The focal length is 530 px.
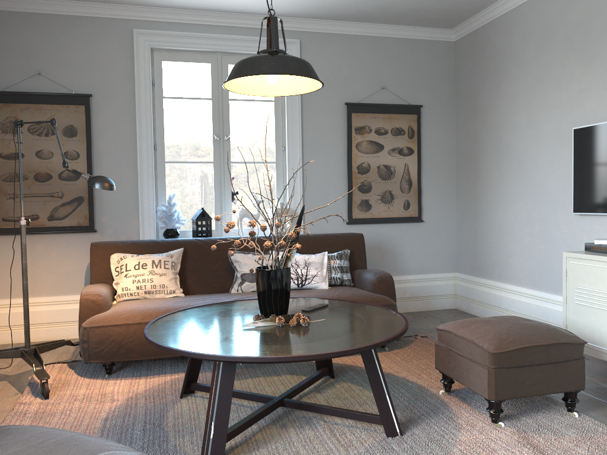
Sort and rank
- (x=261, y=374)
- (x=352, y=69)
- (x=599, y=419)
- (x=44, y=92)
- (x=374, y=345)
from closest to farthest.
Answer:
1. (x=374, y=345)
2. (x=599, y=419)
3. (x=261, y=374)
4. (x=44, y=92)
5. (x=352, y=69)

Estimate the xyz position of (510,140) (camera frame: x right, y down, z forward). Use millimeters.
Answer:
(1738, -707, 4423)

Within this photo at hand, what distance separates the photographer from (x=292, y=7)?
445cm

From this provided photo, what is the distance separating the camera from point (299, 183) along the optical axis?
479 centimetres

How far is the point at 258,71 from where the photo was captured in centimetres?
239

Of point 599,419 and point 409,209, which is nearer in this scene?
point 599,419

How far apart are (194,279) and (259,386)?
3.86ft

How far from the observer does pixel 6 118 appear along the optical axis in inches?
163

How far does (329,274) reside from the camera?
4.04 metres

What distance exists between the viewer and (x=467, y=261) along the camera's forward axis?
5098 millimetres

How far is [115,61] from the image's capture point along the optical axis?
14.4 ft

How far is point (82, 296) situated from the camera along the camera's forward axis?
3321 mm

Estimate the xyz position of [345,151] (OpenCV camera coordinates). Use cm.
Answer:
(39, -68, 494)

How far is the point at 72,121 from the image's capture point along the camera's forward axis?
428cm

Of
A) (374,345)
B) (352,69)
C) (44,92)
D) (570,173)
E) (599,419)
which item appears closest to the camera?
(374,345)

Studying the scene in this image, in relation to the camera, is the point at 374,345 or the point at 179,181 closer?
the point at 374,345

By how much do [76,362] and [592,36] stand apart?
13.5ft

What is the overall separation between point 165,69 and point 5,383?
2.73 meters

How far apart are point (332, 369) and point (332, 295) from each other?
0.63 metres

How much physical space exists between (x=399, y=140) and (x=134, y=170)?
2447 millimetres

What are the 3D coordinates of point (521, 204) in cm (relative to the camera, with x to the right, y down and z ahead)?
(179, -16, 431)

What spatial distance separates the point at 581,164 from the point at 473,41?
1.85 m

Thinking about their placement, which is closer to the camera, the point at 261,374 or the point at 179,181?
the point at 261,374
